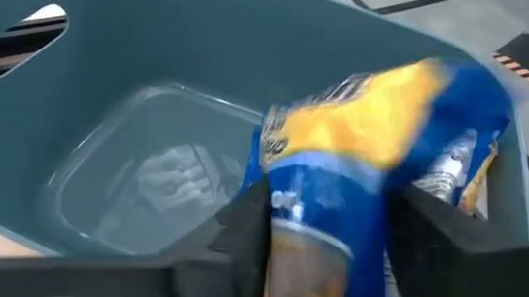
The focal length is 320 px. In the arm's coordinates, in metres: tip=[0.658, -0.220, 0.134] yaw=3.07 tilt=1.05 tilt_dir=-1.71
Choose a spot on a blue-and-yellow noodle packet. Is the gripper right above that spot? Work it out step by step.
Blue-and-yellow noodle packet: pixel (371, 147)
Spot straight below the gripper: (322, 192)
Error right in the image ≈ 0.007 m
Error up in the image ≈ -0.002 m
Image right, in the arm's axes = (cos(yaw), sin(yaw)) = (cos(3.07), sin(3.07)) = (-0.997, 0.072)
Image up, in the arm's axes = (-sin(yaw), cos(yaw)) = (-0.072, -0.997)
Move = error right · image right + error up · image up = 0.007 · (-0.997, 0.072) + (-0.002) · (-0.072, -0.997) = (-0.007, 0.002) m
New position = tip + move = (0.658, -0.220) + (-0.007, 0.002) = (0.651, -0.218) m
Distance to move = √((-0.007)² + 0.002²) = 0.007 m
Lined up (within 0.02 m)? 0.007 < 0.02, so yes
